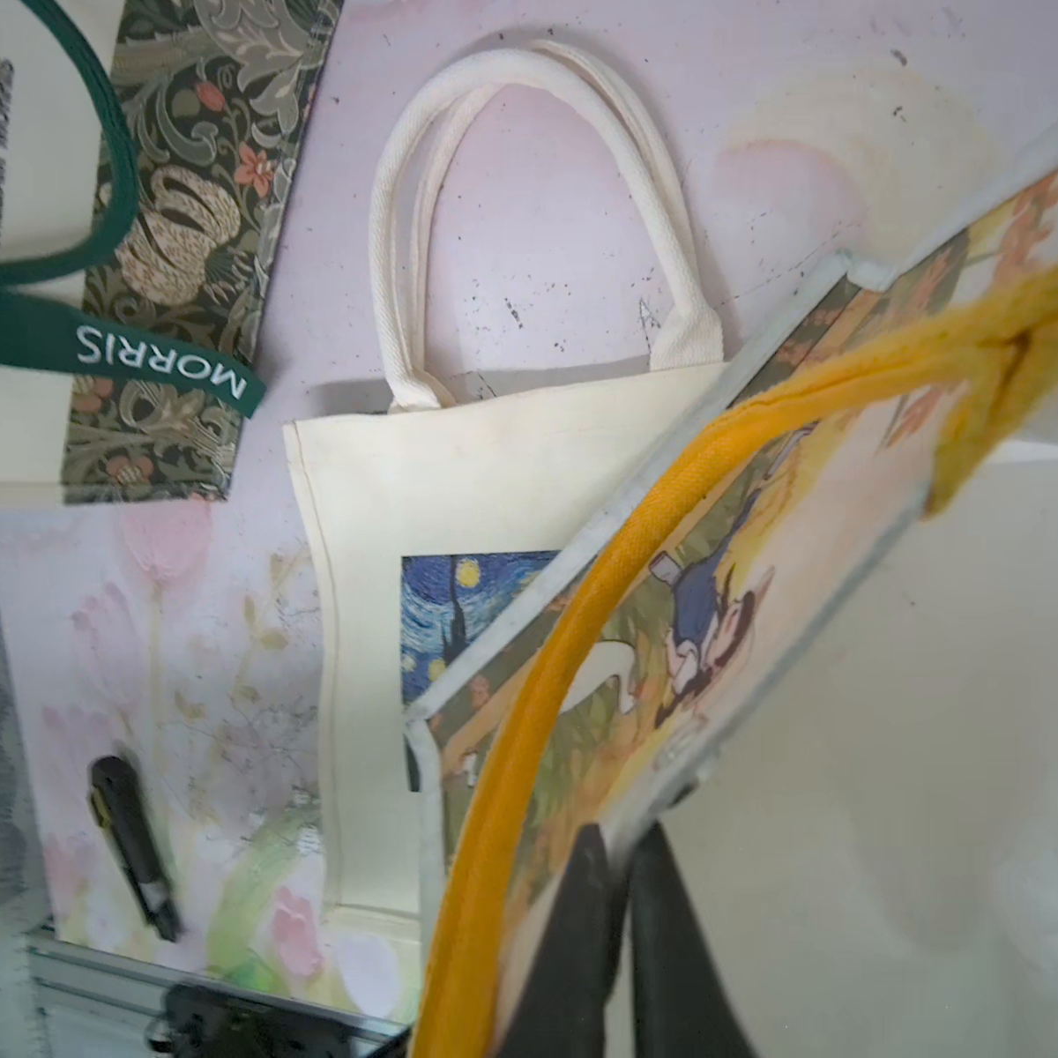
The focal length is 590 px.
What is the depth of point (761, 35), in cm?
28.8
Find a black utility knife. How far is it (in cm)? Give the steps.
Position in the image: (131, 843)
Endpoints: (103, 757), (159, 937)
Span in the image = √((159 − 103)² + (937 − 757)²) = 189 px
Physical span ≈ 15.0 cm
Depth = focal length × physical span ÷ span in the image = 590 × 15.0 ÷ 189 = 46.8 cm
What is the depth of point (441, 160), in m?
0.35
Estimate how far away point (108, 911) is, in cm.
54.3
